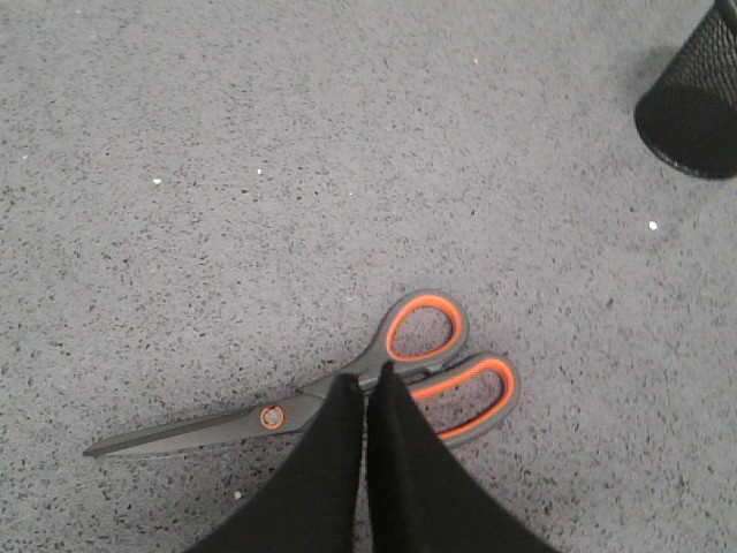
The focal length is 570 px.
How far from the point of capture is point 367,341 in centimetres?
29.1

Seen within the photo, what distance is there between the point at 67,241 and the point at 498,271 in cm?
23.1

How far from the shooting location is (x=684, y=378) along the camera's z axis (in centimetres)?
30.0

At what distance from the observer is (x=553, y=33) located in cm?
41.9

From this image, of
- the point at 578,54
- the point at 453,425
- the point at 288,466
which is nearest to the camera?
the point at 288,466

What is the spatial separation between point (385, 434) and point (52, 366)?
0.234 meters

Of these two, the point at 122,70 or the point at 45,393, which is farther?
the point at 122,70

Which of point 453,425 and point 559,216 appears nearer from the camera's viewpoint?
point 453,425

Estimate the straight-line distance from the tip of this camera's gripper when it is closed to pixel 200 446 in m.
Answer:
0.170

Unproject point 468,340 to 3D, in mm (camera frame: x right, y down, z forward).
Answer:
(52, 45, 297)

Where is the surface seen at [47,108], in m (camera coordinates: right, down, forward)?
(-0.188, -0.085, 0.335)

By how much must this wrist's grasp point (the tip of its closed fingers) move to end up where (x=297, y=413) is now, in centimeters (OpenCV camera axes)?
(-3.3, 4.1, 14.7)

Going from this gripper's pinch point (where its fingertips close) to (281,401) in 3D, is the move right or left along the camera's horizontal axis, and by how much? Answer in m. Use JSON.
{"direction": "left", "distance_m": 0.040}

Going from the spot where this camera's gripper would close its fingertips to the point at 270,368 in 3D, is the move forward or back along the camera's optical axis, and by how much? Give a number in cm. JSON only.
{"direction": "forward", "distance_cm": 16.2}

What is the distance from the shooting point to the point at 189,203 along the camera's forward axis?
31.6 centimetres

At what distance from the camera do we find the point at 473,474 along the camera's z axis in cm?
26.6

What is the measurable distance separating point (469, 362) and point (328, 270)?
88 millimetres

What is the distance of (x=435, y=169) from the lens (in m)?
0.347

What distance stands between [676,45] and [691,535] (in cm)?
33.9

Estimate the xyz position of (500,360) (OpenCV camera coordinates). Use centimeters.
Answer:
(6.5, 5.3, 28.3)

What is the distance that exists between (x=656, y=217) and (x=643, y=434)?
13.5 cm

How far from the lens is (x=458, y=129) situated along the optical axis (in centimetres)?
36.4

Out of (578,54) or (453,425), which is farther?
(578,54)

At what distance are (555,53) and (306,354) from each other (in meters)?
0.282

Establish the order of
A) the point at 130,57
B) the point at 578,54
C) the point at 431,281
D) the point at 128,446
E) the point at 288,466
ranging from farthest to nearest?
the point at 578,54 > the point at 130,57 > the point at 431,281 > the point at 128,446 > the point at 288,466

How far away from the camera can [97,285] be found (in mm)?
288

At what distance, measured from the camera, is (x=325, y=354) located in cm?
28.5
